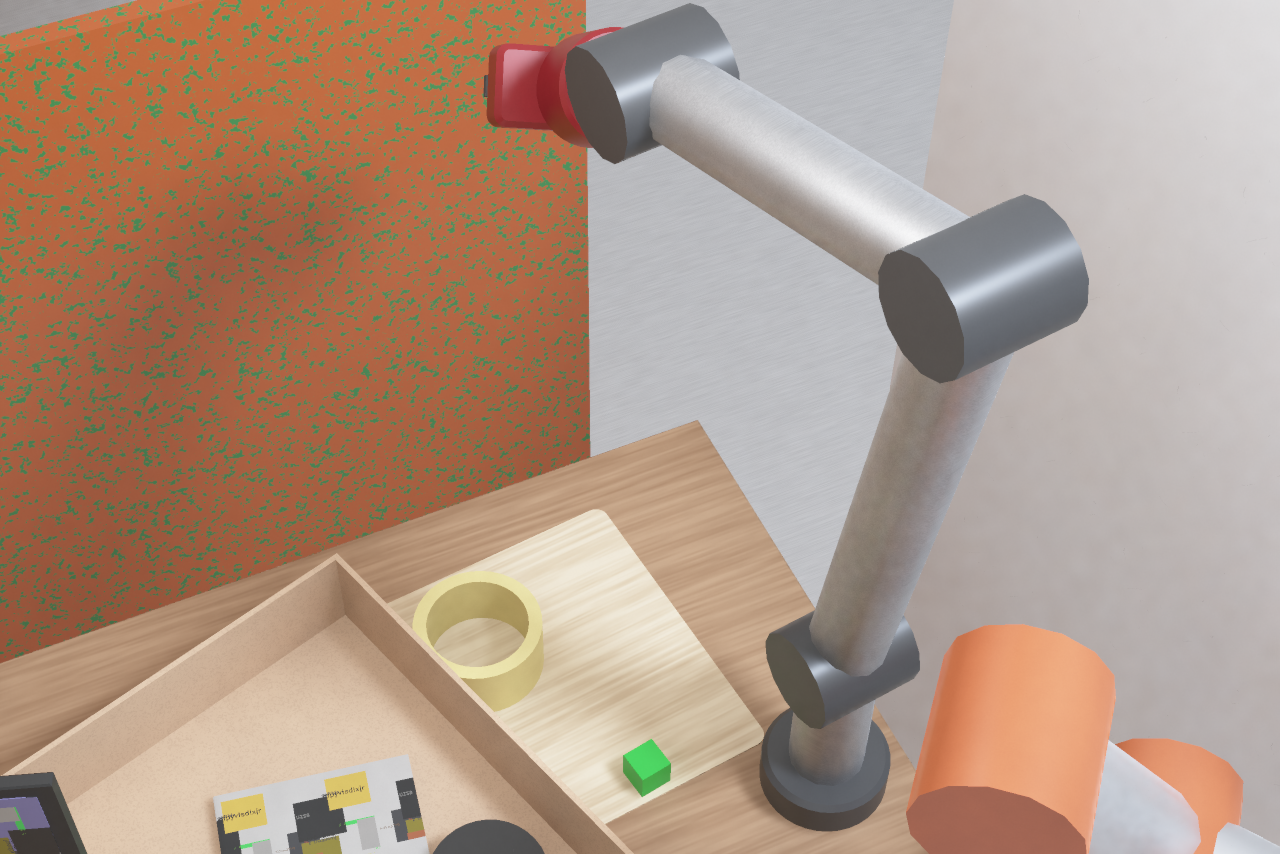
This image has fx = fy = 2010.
### please estimate depth for the cube @ 646,767
Use m. Leave out the unit.
1.44

### What distance separates the spot at 786,717 from the camera in m? Leave out the unit.
1.46

### What's the camera's distance to the spot at 827,830 in m? Leave out the unit.
1.43

### Give the 3D distance separating the cube @ 646,767 and the spot at 560,845. Use m. Leave out the unit.
0.08

### Which is closer to the camera if you compare the spot at 929,279 and the spot at 560,845?
spot at 929,279

### For this image, is the spot at 465,684 less than 0.8 m away from the camera?
No.

### The spot at 497,777 — depth in m? Leave out the unit.
1.46

### Depth reading at the spot at 507,797 in m? Leave out the unit.
1.45

